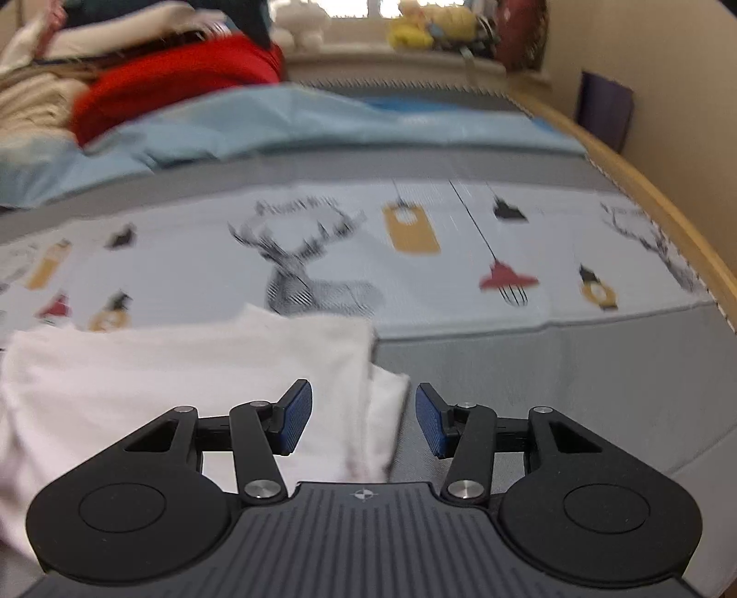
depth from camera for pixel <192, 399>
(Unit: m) roughly 0.266 m
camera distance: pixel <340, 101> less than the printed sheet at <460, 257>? no
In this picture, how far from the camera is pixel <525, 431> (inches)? roughly 3.3 in
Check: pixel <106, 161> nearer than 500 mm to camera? no
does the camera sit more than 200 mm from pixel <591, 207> yes
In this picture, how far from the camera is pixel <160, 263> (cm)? roughly 40.2 cm
